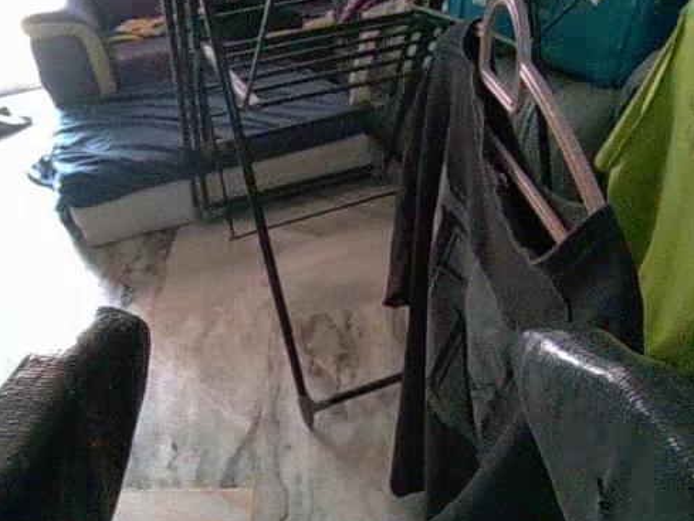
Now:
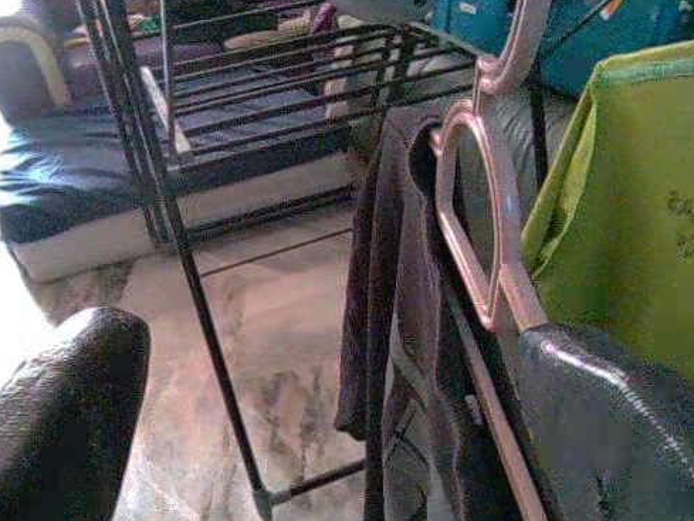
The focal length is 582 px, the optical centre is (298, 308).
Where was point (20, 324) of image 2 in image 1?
[79, 279]
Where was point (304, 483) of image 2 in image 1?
[341, 394]
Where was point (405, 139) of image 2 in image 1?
[455, 43]
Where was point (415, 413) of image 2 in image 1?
[457, 241]
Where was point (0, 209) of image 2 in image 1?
[63, 177]
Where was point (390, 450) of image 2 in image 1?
[436, 285]
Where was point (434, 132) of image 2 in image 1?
[481, 20]
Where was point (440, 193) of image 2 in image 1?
[486, 52]
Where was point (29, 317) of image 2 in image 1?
[86, 273]
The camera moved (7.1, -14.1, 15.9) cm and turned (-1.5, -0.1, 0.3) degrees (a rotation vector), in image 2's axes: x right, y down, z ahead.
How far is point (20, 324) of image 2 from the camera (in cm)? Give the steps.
In image 1: (79, 279)
Lens distortion: small
With the camera's turn undone = (79, 279) rotated by (1.5, 0.1, -0.3) degrees = (80, 265)
Disparity in x = 80 - 20 = 60 px
Pixels from centre = 80 - 298 = -218 px
Depth = (focal length · move right - pixels from centre · move ahead) / disparity = (582 · 7.1 - (-218) · 15.9) / 60 = (4132.2 - (-3466.2)) / 60 = 7598.4 / 60 = 126.6 cm
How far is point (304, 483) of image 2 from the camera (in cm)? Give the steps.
In image 1: (341, 394)
Lens distortion: small
With the camera's turn undone = (341, 394) rotated by (1.5, 0.1, -0.3) degrees = (342, 378)
Disparity in y = 378 - 483 = -105 px
Pixels from centre = 378 - 308 = 70 px
Depth = (focal length · move down - pixels from centre · move ahead) / disparity = (582 · (-14.1) - 70 · 15.9) / (-105) = (-8206.2 - 1113) / (-105) = -9319.2 / (-105) = 88.8 cm
